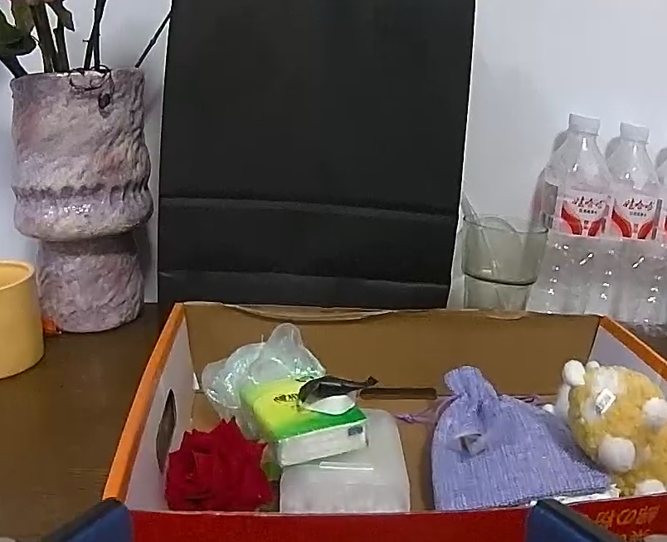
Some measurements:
(1) How far away from the viewer does the yellow plush toy at pixel column 633, row 428 sit? [inches]
Solution: 11.6
(2) How far away from the viewer does the surface at column 638, row 275 sit? [inches]
Solution: 24.6
(3) How far away from the viewer does the green tissue pack at pixel column 305, row 424 sit? [inches]
Solution: 11.9
(4) How far away from the viewer does the surface at column 290, row 8 sit? [inches]
Solution: 19.3
(5) How far away from the viewer does the black paper bag at pixel column 314, row 146 sit? [inches]
Solution: 20.2
